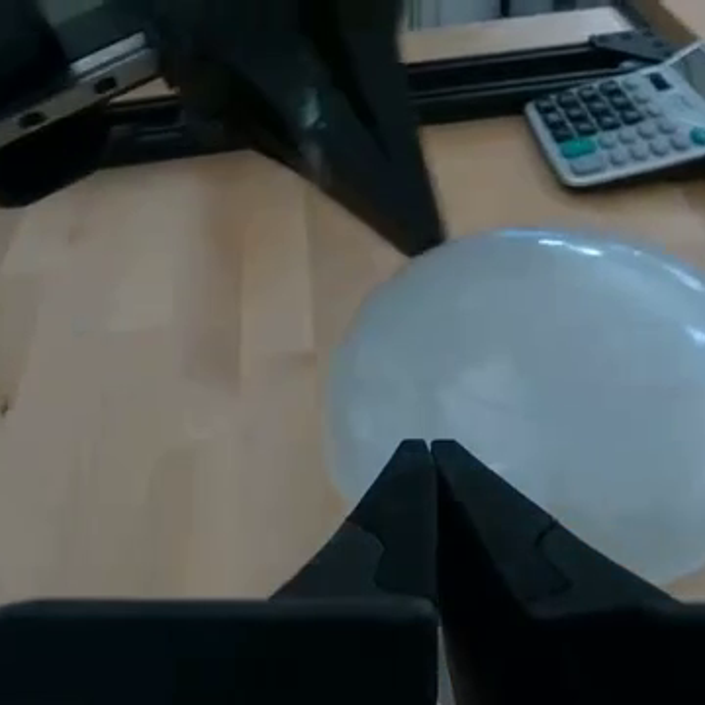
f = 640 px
- lateral correction for the calculator: 17.3 cm to the right.
- the calculator forward separation from fingertips along the tool axis: 38.4 cm.
